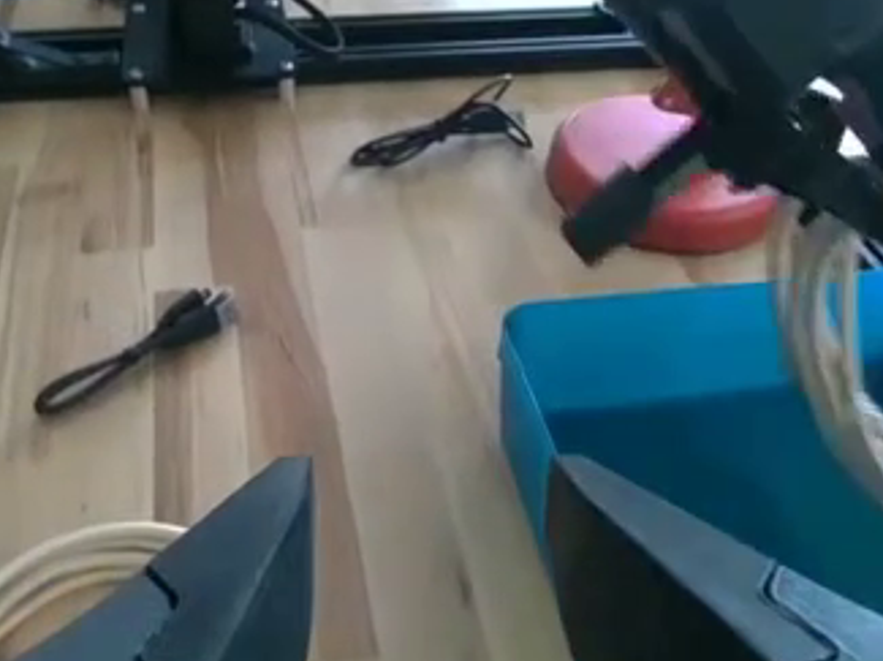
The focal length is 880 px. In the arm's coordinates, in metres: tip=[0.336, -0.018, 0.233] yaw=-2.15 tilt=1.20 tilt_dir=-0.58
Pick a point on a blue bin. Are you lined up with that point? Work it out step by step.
Blue bin: pixel (647, 387)
Where the gripper would land, going straight down: below the image
Offset right in the image ≈ 0.135 m
Offset up in the image ≈ 0.247 m
Image right, in the arm's axes = (cos(yaw), sin(yaw)) = (cos(-2.15), sin(-2.15)) = (-0.547, -0.837)
Image up, in the arm's axes = (-sin(yaw), cos(yaw)) = (0.837, -0.547)
Move = offset right · image right + offset up · image up = 0.135 · (-0.547, -0.837) + 0.247 · (0.837, -0.547) = (0.133, -0.248) m
Goal = tip + move = (0.336, -0.018) + (0.133, -0.248) = (0.469, -0.266) m
Length of the move = √(0.133² + (-0.248)²) = 0.281 m
Lined up (within 0.02 m)? 0.281 ≥ 0.02, so no
